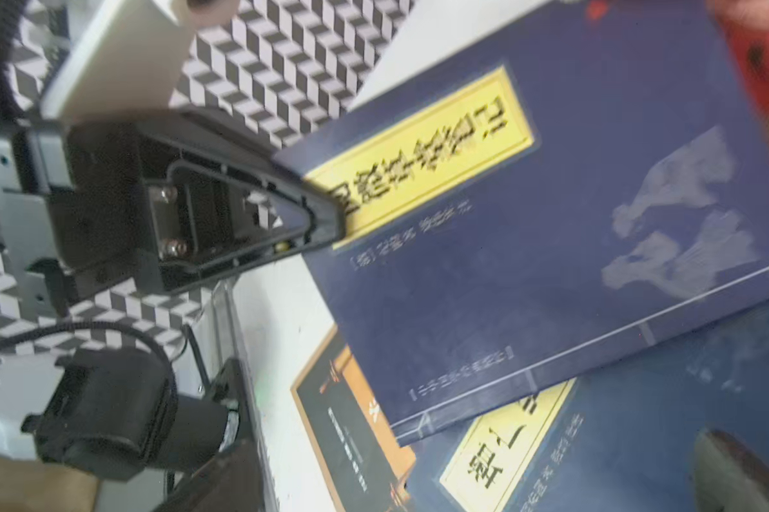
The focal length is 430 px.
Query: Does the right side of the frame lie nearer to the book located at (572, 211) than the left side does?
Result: yes
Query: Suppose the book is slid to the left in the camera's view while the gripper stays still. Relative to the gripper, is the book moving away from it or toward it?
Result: toward it
